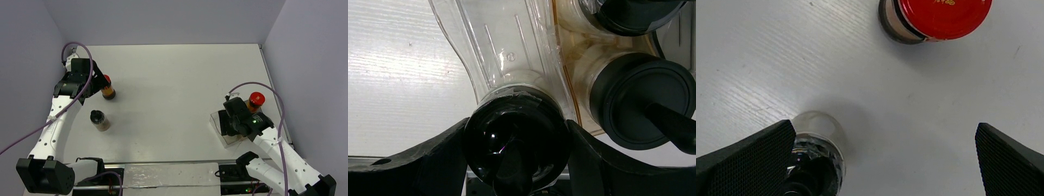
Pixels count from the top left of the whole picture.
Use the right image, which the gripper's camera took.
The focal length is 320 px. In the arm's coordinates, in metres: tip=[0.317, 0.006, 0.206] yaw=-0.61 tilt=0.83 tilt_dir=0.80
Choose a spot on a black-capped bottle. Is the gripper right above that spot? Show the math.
Black-capped bottle: pixel (810, 174)
Going straight down, the gripper lands at: (859, 93)
Offset right in the image ≈ -0.041 m
Offset up in the image ≈ -0.047 m
Image right, in the arm's axes = (cos(yaw), sin(yaw)) = (cos(-0.61), sin(-0.61)) = (0.820, -0.573)
Image up, in the arm's axes = (-sin(yaw), cos(yaw)) = (0.573, 0.820)
Move = offset right * image right + offset up * image up = -0.041 * (0.820, -0.573) + (-0.047) * (0.573, 0.820) = (-0.061, -0.015) m
New position = tip + move = (0.317, 0.006) + (-0.061, -0.015) = (0.256, -0.009) m
Distance to move = sqrt((-0.061)^2 + (-0.015)^2) = 0.063 m
Lined up (within 0.02 m)? 0.063 >= 0.02, so no
